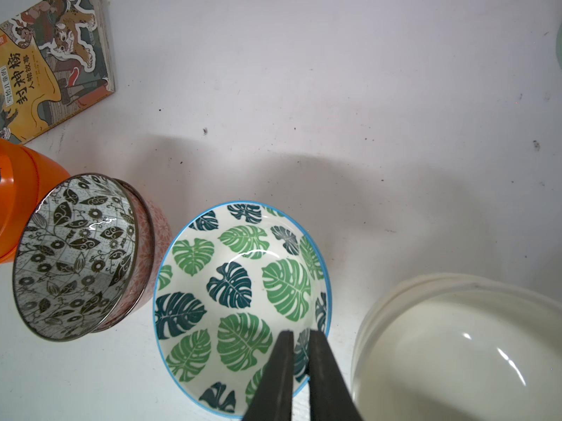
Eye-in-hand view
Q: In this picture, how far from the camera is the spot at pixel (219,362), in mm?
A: 172mm
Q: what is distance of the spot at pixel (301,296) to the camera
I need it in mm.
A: 181mm
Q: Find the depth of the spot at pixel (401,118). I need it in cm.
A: 20.3cm
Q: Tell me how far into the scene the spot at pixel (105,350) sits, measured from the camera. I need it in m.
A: 0.260m
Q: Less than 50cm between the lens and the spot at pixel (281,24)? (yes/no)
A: yes
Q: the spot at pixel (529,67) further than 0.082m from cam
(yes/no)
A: yes
